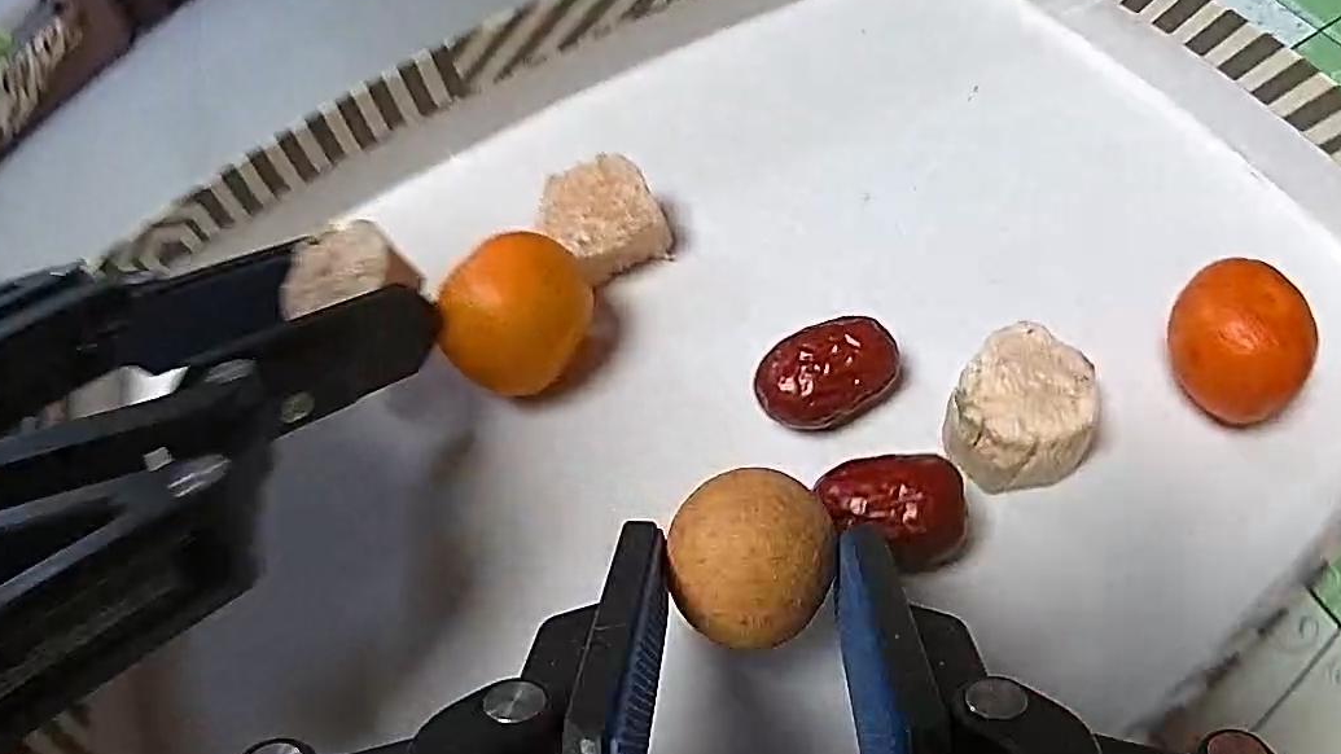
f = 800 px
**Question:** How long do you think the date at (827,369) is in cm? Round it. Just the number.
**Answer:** 3

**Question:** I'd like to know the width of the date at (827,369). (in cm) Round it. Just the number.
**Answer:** 2

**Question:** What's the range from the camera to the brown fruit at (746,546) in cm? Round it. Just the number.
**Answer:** 11

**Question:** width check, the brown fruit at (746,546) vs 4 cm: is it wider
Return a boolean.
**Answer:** False

